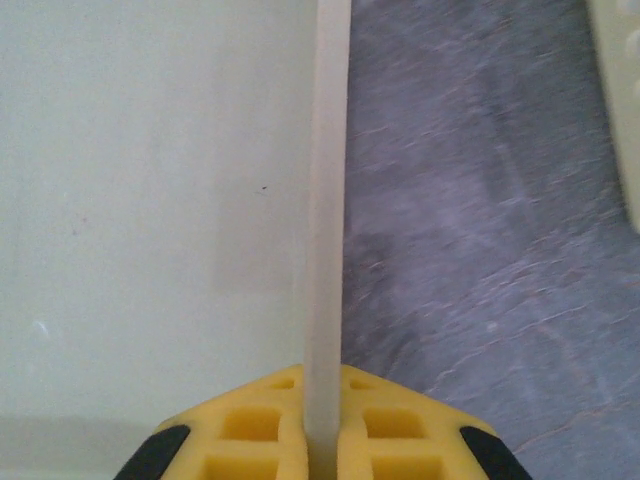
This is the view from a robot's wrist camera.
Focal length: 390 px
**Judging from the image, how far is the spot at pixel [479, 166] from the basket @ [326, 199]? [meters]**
0.094 meters

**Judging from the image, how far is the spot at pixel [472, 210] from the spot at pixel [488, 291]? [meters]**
0.030 meters

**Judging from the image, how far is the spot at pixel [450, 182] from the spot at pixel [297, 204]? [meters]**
0.057 meters

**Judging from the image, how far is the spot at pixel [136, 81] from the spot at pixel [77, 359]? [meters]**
0.110 meters

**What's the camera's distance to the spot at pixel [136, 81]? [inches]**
6.0 inches

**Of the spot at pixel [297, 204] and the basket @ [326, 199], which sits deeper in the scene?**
The spot at pixel [297, 204]

